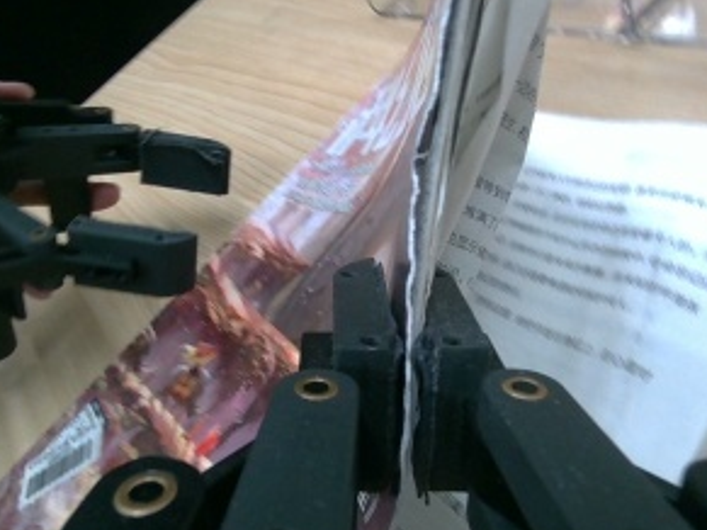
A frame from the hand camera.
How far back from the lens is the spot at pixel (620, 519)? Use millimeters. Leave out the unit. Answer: 50
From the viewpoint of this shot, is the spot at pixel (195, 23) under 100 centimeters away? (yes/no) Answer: yes
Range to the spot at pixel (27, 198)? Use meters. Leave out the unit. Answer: 0.247
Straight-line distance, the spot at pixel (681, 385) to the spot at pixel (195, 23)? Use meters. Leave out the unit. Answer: 0.470
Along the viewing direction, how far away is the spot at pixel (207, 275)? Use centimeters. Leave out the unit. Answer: 22.7
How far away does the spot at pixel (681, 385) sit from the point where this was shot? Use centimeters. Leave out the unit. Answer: 13.6
